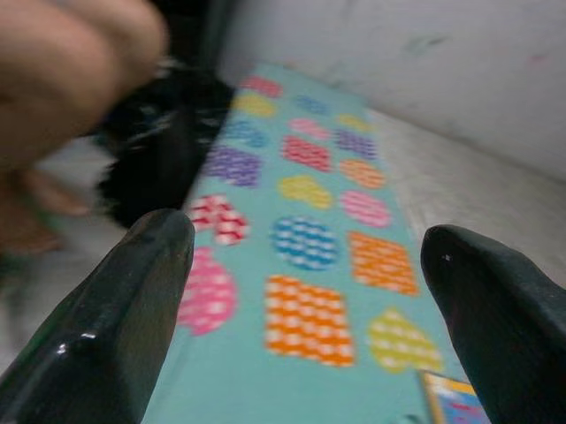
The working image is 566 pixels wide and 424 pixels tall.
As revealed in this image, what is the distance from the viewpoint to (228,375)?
0.401 meters

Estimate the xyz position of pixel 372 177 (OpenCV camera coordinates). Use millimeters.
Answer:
(219, -92, 919)

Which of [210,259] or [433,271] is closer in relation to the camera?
[433,271]

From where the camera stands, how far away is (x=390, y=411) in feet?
1.437

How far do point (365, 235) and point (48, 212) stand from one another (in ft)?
2.364

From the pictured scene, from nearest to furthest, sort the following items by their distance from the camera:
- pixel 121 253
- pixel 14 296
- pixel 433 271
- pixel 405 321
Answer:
pixel 121 253, pixel 433 271, pixel 405 321, pixel 14 296

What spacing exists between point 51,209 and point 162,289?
910 mm

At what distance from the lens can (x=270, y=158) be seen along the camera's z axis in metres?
0.797

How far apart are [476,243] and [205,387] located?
37.2 cm

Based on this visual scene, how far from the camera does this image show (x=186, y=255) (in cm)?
9.4

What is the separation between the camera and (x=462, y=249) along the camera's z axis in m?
0.083

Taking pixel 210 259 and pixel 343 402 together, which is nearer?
pixel 343 402

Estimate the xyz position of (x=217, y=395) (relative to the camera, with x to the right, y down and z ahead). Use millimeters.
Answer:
(-73, 192, 380)

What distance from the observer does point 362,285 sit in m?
0.596

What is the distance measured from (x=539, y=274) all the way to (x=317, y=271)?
0.519 metres

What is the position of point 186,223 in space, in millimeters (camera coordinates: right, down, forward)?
(-26, 3, 94)

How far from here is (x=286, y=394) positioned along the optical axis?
1.341 ft

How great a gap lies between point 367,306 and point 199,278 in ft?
0.856

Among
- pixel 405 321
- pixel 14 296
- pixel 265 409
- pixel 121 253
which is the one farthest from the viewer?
pixel 14 296

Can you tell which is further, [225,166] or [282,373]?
[225,166]

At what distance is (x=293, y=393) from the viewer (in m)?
0.412

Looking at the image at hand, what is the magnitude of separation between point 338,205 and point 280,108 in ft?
1.342

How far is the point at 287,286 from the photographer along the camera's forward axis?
534mm
